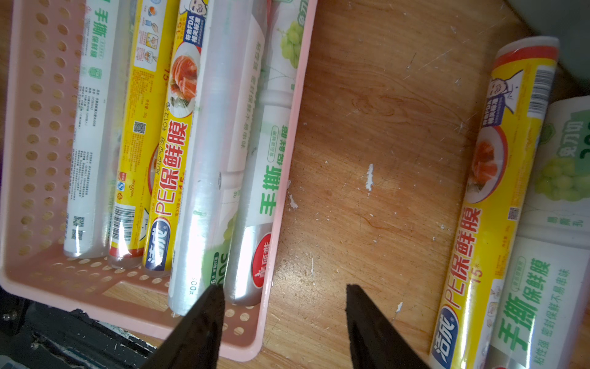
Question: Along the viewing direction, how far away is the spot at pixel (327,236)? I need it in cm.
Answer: It's roughly 23.8 cm from the lens.

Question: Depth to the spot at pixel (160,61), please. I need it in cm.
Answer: I'd say 21.7 cm.

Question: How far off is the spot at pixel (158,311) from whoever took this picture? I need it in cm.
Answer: The camera is 18.4 cm from the spot at pixel (158,311).

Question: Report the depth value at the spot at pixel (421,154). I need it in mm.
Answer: Approximately 223 mm.

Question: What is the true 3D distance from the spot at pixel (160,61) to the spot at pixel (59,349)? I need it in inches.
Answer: The distance is about 15.3 in.

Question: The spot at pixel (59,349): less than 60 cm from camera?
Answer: Yes

